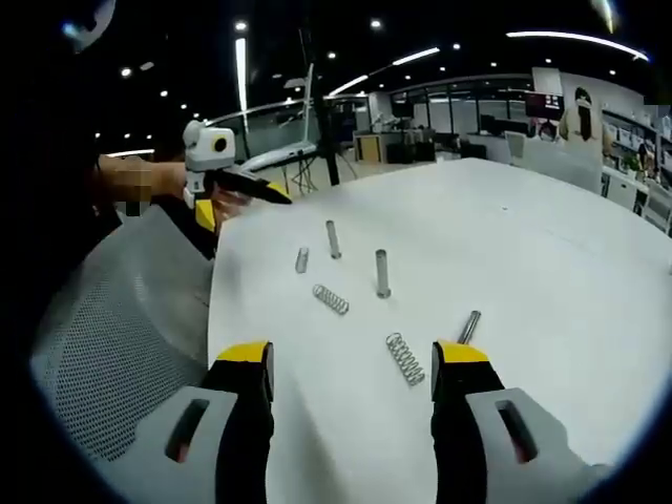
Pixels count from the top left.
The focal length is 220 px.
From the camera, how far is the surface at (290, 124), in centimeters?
The depth is 491.9 centimeters.
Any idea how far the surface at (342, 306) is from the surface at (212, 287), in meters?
It comes to 0.231 meters.
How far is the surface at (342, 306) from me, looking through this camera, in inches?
Roughly 9.5 inches.
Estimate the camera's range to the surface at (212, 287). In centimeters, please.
I'd estimate 32.0 centimeters.
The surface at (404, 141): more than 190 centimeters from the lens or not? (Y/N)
Y.
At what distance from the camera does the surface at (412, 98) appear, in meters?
4.861 meters from the camera.
